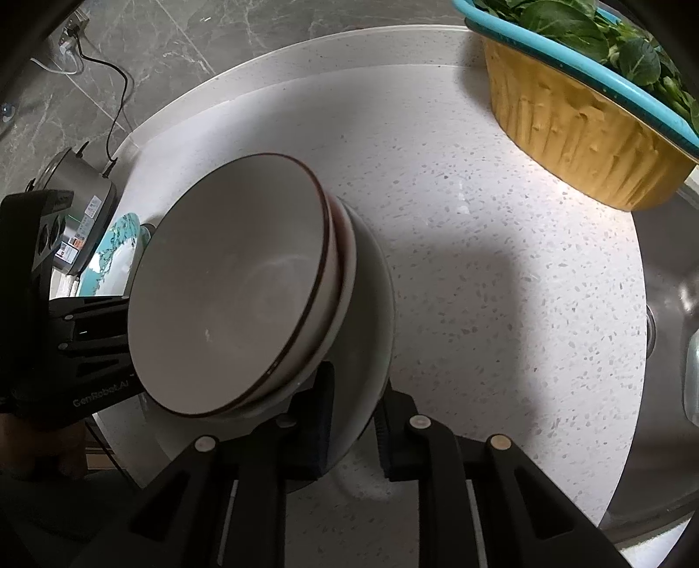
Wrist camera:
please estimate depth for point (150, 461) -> Approx. 19.3 centimeters.
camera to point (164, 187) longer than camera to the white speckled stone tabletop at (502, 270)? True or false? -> True.
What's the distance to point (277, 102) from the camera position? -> Approx. 31.0 centimeters.
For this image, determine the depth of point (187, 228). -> Approx. 12.2 centimeters.
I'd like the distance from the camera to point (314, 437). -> Approx. 7.3 centimeters.
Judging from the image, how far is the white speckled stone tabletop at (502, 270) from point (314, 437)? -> Approx. 14.1 centimeters.
